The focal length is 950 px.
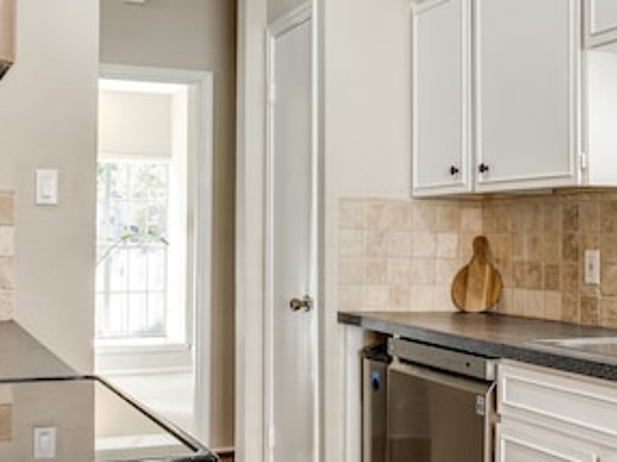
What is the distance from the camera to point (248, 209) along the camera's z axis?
401 centimetres

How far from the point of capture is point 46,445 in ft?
3.35

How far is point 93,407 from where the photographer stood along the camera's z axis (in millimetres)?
1245

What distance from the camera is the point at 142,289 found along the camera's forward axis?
25.4ft

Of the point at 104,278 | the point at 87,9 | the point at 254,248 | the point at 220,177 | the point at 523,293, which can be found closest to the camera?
the point at 87,9

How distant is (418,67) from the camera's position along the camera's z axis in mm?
3485

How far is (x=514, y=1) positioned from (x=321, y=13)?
2.63ft

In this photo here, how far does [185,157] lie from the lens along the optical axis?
763 cm

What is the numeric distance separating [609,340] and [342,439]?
115cm

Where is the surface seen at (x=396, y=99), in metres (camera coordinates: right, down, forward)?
(0.33, -0.48, 3.53)

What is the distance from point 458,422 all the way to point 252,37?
2.03 meters

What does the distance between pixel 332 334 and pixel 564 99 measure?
1200 mm

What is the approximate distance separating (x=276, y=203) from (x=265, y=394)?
81cm

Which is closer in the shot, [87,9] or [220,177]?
[87,9]

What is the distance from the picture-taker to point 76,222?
2.74 metres

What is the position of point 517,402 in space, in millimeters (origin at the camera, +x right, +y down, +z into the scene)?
(535, 441, 2416)

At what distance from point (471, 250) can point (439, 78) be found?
67 cm

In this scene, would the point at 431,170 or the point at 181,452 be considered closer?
the point at 181,452

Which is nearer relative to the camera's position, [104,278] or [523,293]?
[523,293]

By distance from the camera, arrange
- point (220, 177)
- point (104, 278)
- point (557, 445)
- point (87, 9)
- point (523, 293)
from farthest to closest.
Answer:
point (104, 278) > point (220, 177) > point (523, 293) > point (87, 9) > point (557, 445)

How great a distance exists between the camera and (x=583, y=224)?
10.0ft

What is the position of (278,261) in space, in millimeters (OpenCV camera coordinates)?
(-122, 123, 3852)

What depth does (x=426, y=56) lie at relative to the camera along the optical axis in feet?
11.3
